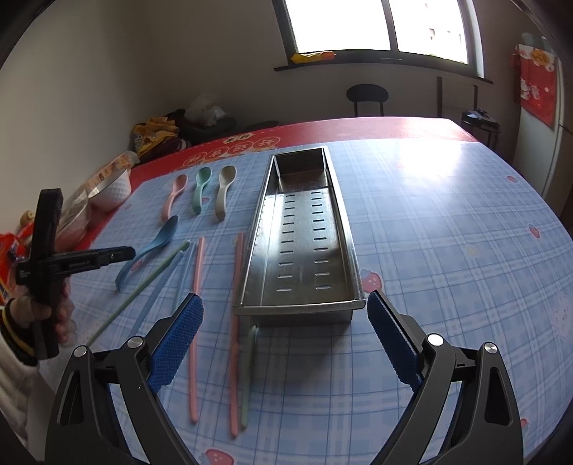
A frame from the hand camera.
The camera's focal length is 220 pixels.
In camera coordinates, the steel tray at 297,306 has a depth of 15 centimetres.
Measured from the camera, the green chopstick at 248,375 is 15 centimetres away.
The depth of the spot at pixel 436,285 is 17 centimetres.
Depth-wise, of the spot at pixel 196,391 and the spot at pixel 127,368, the nearer is the spot at pixel 127,368.
Given the spot at pixel 342,113 and the spot at pixel 260,238, the farther one from the lens is the spot at pixel 342,113.
